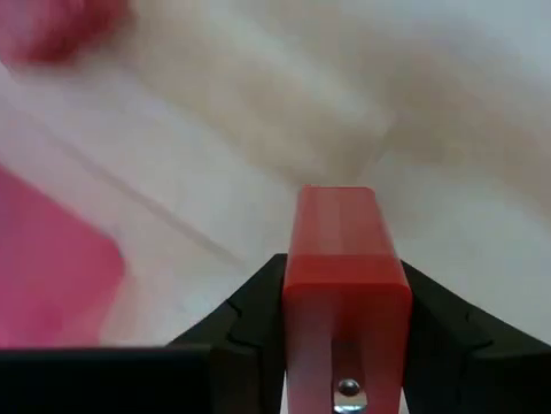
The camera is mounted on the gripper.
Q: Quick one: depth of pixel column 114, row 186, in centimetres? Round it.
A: about 18 centimetres
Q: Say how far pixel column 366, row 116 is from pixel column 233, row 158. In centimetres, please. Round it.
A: about 6 centimetres
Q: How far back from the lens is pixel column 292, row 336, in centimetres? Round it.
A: about 8 centimetres
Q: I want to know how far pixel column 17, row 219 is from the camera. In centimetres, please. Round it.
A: about 20 centimetres
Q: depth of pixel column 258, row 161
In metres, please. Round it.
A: about 0.16 metres
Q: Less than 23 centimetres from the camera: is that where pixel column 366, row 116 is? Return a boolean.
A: true
